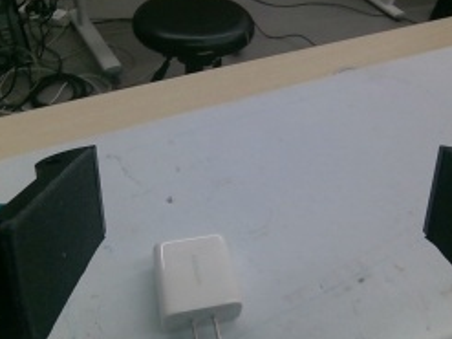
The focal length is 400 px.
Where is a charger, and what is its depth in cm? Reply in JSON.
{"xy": [198, 286], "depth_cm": 22.8}
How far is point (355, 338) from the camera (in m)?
0.244
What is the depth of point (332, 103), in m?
0.410
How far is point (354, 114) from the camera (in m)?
0.401
